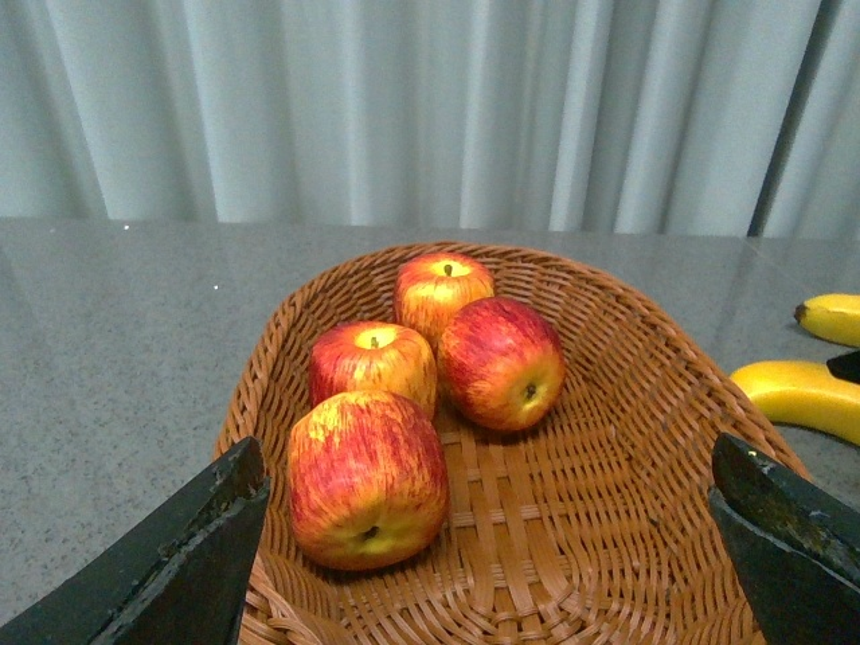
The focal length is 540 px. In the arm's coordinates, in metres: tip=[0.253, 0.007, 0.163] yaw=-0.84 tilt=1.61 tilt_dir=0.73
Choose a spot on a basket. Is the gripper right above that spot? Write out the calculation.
Basket: at (633, 405)
Spot straight below the gripper: below the picture
Error right in the picture ≈ 0.114 m
Error up in the picture ≈ 0.173 m
Picture right, in the arm's axes = (cos(yaw), sin(yaw)) = (cos(-0.84), sin(-0.84)) = (0.667, -0.745)
Picture up, in the arm's axes = (-sin(yaw), cos(yaw)) = (0.745, 0.667)
Move = error right * picture right + error up * picture up = 0.114 * (0.667, -0.745) + 0.173 * (0.745, 0.667) = (0.205, 0.030) m
Target = tip + move = (0.253, 0.007) + (0.205, 0.030) = (0.458, 0.037) m
Distance to move = sqrt(0.205^2 + 0.030^2) = 0.207 m
Lined up (within 0.02 m)? 0.207 >= 0.02, so no
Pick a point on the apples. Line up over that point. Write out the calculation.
Apples: at (501, 360)
Spot straight below the gripper: below the picture
Error right in the picture ≈ 0.032 m
Error up in the picture ≈ 0.158 m
Picture right, in the arm's axes = (cos(yaw), sin(yaw)) = (cos(-0.84), sin(-0.84)) = (0.667, -0.745)
Picture up, in the arm's axes = (-sin(yaw), cos(yaw)) = (0.745, 0.667)
Move = error right * picture right + error up * picture up = 0.032 * (0.667, -0.745) + 0.158 * (0.745, 0.667) = (0.139, 0.082) m
Target = tip + move = (0.253, 0.007) + (0.139, 0.082) = (0.392, 0.089) m
Distance to move = sqrt(0.139^2 + 0.082^2) = 0.161 m
Lined up before the move (within 0.02 m)? 0.161 >= 0.02, so no
